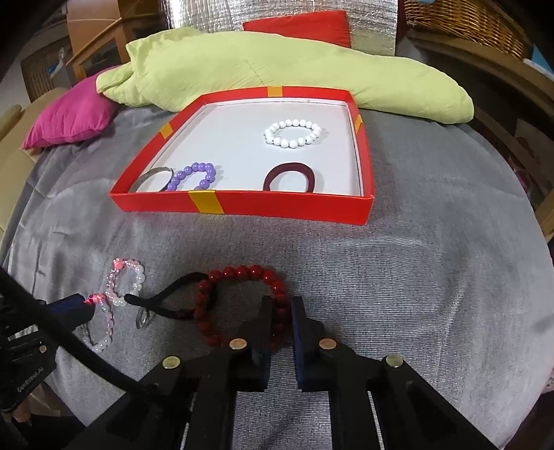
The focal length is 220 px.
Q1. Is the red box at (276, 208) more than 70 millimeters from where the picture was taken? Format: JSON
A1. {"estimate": true}

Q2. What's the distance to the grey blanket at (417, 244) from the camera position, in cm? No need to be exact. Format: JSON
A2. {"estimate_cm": 15}

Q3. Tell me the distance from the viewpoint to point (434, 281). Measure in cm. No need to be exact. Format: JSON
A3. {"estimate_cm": 13}

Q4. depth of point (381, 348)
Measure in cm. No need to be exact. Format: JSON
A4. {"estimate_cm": 10}

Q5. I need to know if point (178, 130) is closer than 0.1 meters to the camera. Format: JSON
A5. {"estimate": false}

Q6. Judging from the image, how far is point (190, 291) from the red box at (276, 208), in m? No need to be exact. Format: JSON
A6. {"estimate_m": 0.09}

